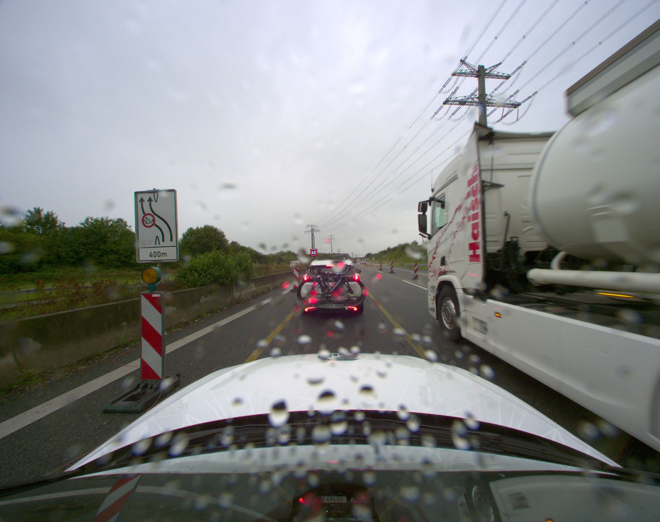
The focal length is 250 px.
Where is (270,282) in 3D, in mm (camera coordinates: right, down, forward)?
(-3421, 1218, 13230)

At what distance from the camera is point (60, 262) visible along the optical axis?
43996mm

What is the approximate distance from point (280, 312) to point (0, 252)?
5944 centimetres

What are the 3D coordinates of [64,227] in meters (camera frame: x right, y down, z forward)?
(-48.26, -5.57, 44.05)

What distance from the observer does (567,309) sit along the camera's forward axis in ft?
9.79

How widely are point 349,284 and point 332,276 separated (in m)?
0.63

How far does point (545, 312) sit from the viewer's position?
9.49ft

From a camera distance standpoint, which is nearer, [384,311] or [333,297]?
[333,297]

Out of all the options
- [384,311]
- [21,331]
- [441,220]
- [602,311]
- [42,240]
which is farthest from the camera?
[42,240]

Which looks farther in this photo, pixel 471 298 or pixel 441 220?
pixel 441 220

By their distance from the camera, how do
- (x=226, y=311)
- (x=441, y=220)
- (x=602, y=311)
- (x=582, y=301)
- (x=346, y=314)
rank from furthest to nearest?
(x=226, y=311), (x=346, y=314), (x=441, y=220), (x=582, y=301), (x=602, y=311)

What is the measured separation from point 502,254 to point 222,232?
76.2m

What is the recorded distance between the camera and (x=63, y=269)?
4248 cm

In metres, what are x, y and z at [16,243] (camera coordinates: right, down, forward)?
(-50.52, -2.56, 39.23)

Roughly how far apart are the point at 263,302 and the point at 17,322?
20.4 ft

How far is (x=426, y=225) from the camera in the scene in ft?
16.5

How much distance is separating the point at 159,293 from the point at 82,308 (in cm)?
302

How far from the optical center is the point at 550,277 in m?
3.88

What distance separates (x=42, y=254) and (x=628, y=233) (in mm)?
64450

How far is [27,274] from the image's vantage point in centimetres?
3924

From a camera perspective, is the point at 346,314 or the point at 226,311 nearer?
the point at 346,314

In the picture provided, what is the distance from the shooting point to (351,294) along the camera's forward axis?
639 centimetres

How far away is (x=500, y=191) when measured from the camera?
3.37m
